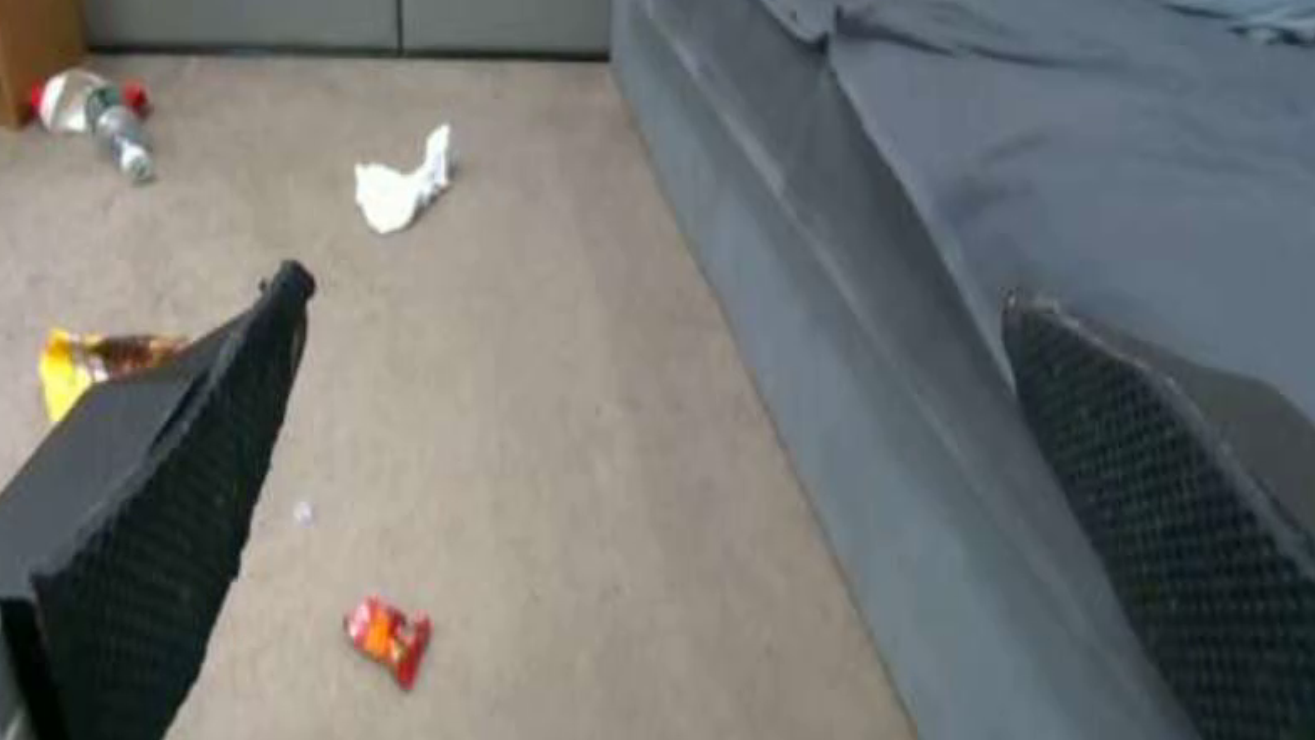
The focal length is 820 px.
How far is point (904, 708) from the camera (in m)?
0.554
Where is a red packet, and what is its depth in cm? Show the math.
Position in the image: (388, 636)
Edge pixels: (345, 626), (422, 654)
Size in the image = √((422 - 345)² + (654 - 626)²) = 82 px
Physical size ≈ 5.7 cm
Distance = focal length · physical size / size in the image = 820 · 5.7 / 82 = 57.0 cm
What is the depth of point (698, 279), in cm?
98.5
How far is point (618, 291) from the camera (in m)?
0.952
